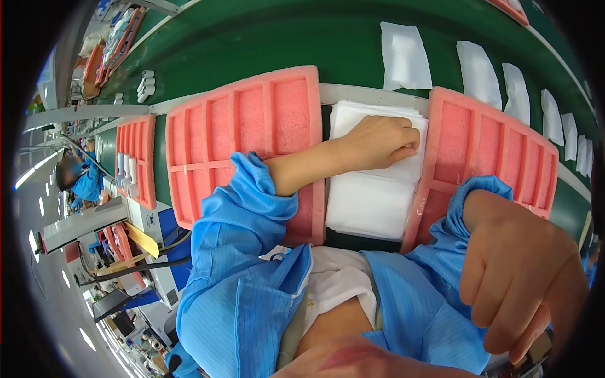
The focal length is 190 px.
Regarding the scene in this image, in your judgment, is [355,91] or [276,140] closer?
[355,91]

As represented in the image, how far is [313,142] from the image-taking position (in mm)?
310

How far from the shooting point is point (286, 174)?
0.915 feet

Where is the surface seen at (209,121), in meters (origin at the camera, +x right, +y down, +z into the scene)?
(-0.227, -0.149, 0.364)

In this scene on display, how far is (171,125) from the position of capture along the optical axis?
399mm

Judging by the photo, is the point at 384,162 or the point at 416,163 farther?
the point at 416,163

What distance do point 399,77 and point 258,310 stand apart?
1.246 feet

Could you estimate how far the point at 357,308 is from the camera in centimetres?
20.3

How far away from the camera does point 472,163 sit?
245 millimetres

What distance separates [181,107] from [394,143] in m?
0.496

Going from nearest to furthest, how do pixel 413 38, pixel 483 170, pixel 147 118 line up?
pixel 413 38 → pixel 483 170 → pixel 147 118

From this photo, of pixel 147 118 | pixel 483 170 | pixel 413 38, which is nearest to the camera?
pixel 413 38

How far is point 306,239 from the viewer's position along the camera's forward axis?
0.349m

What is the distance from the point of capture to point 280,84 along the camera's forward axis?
31.6cm

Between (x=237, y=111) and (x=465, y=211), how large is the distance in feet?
1.394

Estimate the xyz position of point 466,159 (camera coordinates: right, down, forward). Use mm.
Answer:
(274, -52, 261)

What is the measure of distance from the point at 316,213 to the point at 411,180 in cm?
17.5

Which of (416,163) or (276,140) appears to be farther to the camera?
(276,140)

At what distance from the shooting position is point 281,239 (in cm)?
34.5

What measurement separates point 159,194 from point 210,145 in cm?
38.9

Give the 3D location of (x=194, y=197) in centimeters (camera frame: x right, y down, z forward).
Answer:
(-30.0, 2.2, 42.6)

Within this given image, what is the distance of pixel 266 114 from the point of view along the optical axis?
12.57 inches

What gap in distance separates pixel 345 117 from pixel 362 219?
0.580 feet
